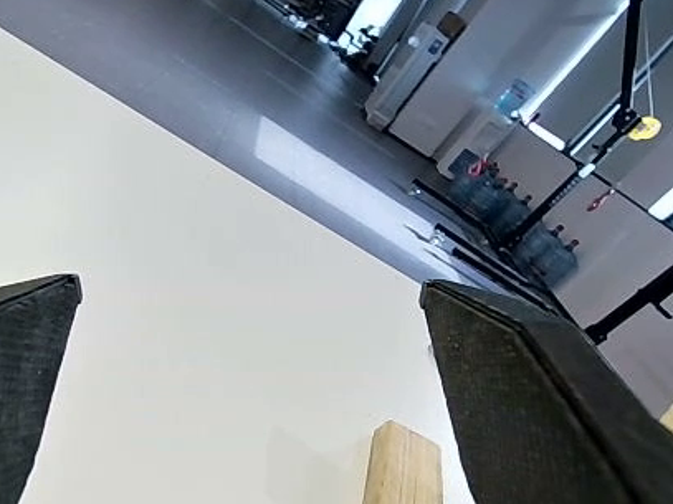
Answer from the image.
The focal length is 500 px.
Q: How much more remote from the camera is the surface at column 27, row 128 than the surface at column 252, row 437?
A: 7.5cm
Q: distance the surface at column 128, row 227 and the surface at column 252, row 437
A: 15.7cm
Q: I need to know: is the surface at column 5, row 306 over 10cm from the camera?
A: no
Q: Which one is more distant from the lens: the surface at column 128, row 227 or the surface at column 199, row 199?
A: the surface at column 199, row 199
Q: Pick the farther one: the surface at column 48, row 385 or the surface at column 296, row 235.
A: the surface at column 296, row 235
